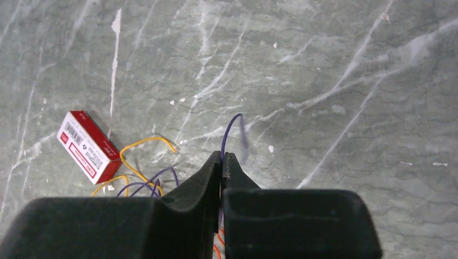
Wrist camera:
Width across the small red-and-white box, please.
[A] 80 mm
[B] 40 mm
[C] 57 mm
B
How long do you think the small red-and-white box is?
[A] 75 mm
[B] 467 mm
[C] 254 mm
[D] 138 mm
A
